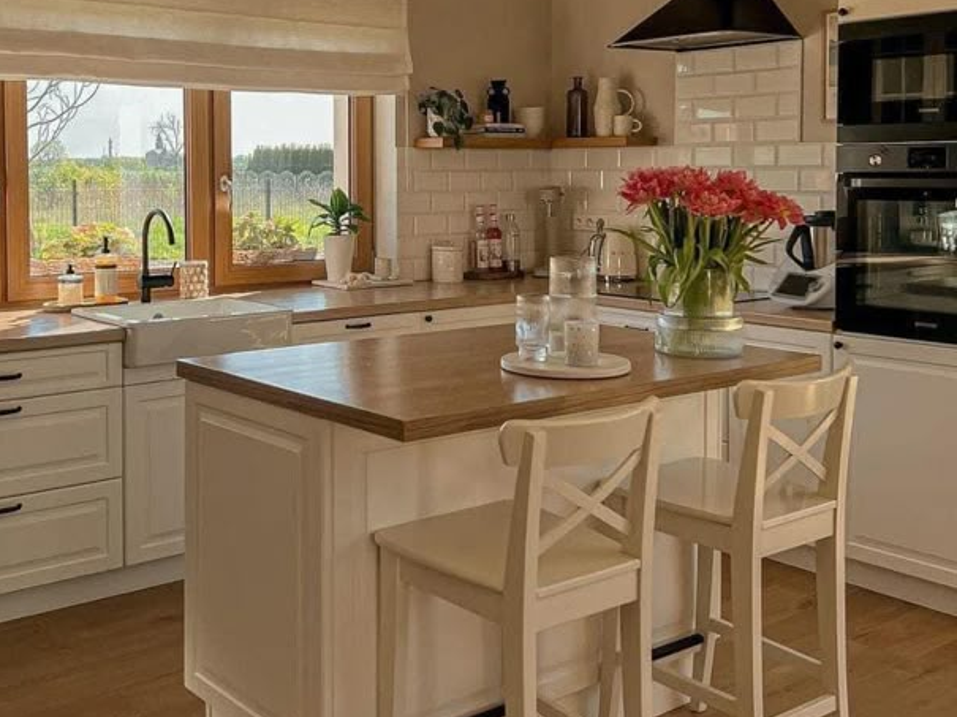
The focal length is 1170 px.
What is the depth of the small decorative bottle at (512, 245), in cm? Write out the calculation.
Edge pixels: (511, 212), (513, 277)
Real size ≈ 29.9 cm
Apparent size = √((513 - 511)² + (277 - 212)²) = 65 px
Depth = focal length × real size / apparent size = 1170 × 29.9 / 65 = 538.2 cm
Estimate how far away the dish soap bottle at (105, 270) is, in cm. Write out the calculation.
Edge pixels: (106, 236), (105, 304)
Real size ≈ 24.5 cm
Apparent size = √((106 - 105)² + (304 - 236)²) = 68 px
Depth = focal length × real size / apparent size = 1170 × 24.5 / 68 = 421.5 cm
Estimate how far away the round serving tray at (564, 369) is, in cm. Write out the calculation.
Edge pixels: (500, 365), (631, 368)
Real size ≈ 28.5 cm
Apparent size = √((631 - 500)² + (368 - 365)²) = 131 px
Depth = focal length × real size / apparent size = 1170 × 28.5 / 131 = 254.5 cm
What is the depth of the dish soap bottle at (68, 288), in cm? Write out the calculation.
Edge pixels: (70, 263), (70, 307)
Real size ≈ 15.4 cm
Apparent size = 307 - 263 = 44 px
Depth = focal length × real size / apparent size = 1170 × 15.4 / 44 = 409.5 cm
